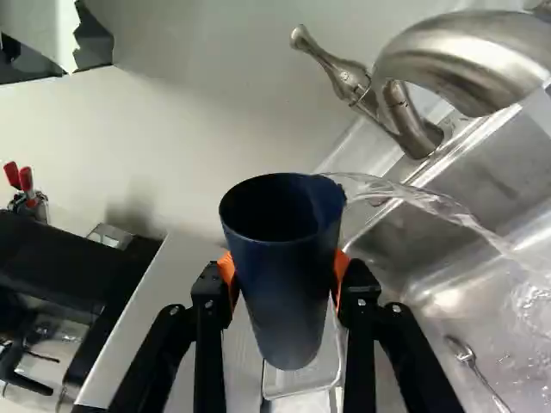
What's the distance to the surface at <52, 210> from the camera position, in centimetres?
Its depth is about 58.2 centimetres.
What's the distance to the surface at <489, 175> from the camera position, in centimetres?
Its depth is about 29.9 centimetres.
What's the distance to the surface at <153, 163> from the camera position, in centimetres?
Its depth is about 48.7 centimetres.
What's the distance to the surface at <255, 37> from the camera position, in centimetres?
Its depth is about 33.3 centimetres.
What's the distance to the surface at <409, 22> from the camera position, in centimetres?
Its depth is about 31.6 centimetres.
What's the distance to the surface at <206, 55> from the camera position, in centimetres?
Its depth is about 35.1 centimetres.
